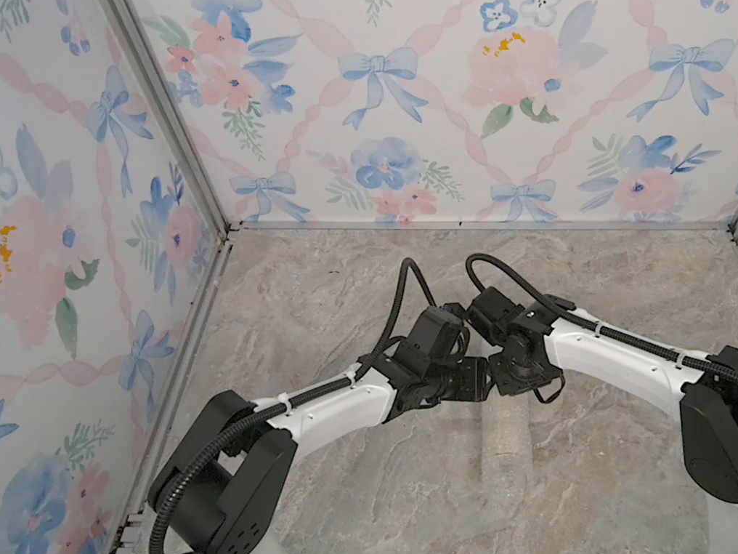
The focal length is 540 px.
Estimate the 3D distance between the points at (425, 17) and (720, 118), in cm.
59.7
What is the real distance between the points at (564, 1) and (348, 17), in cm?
36.0
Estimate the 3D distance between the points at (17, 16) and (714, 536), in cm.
104.4
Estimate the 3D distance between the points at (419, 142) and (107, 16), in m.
0.56
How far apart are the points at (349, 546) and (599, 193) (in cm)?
85.6
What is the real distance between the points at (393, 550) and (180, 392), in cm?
48.8
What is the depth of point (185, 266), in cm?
113.1
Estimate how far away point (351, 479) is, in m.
0.87
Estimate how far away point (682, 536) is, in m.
0.82
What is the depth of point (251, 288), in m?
1.11
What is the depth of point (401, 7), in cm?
89.8
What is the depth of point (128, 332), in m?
0.92
